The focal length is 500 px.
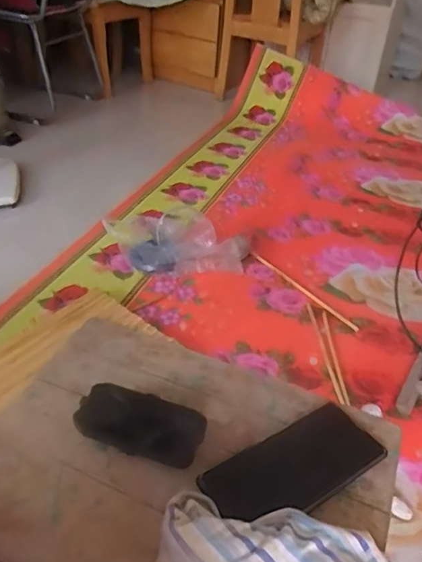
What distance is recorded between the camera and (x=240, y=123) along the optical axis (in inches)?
98.08

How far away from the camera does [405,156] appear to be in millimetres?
2210

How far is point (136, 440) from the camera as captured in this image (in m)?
0.426

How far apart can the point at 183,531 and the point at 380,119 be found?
2504 mm

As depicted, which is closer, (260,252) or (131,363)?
(131,363)

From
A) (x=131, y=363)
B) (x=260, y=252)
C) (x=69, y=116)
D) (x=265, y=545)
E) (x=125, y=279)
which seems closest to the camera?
(x=265, y=545)

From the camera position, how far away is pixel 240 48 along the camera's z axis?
8.341ft

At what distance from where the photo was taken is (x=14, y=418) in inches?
18.36

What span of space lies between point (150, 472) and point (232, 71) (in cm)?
253.8

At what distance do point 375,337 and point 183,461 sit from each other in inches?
35.86

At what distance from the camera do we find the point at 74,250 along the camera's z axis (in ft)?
4.972

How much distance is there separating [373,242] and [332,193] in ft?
0.907

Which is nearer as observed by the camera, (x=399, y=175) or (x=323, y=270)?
(x=323, y=270)

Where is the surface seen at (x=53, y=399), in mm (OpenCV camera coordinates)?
(-152, 114, 487)

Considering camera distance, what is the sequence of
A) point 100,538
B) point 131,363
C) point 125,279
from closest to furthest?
point 100,538 → point 131,363 → point 125,279

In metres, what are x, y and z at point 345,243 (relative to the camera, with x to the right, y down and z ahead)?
(0.435, -0.121, 1.607)

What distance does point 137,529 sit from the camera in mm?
388

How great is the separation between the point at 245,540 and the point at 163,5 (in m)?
2.567

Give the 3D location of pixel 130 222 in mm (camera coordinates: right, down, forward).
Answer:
(-240, -174, 1498)

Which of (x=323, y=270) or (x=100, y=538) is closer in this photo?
(x=100, y=538)

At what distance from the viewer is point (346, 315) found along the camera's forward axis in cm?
130.7

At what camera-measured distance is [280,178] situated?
6.162 ft

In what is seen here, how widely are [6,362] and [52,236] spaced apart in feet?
2.561
